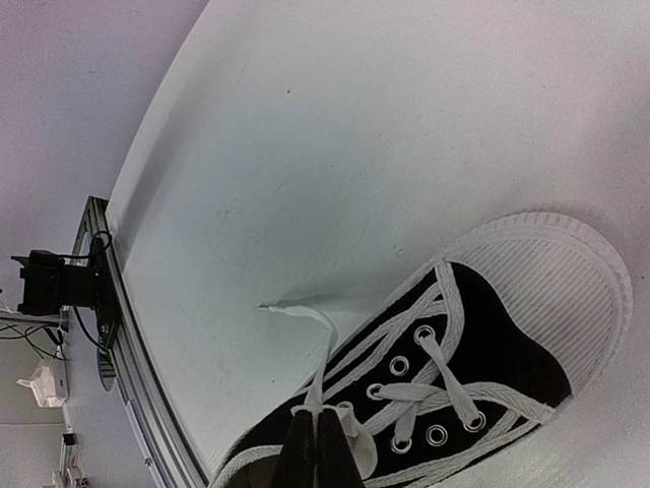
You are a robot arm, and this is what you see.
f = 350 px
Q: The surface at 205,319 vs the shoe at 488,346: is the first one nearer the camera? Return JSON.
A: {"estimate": false}
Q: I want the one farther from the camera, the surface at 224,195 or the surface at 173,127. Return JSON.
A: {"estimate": "surface at 173,127"}
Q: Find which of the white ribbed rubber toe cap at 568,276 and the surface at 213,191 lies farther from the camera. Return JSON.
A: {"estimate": "surface at 213,191"}
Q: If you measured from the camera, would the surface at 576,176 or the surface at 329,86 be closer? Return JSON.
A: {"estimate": "surface at 576,176"}
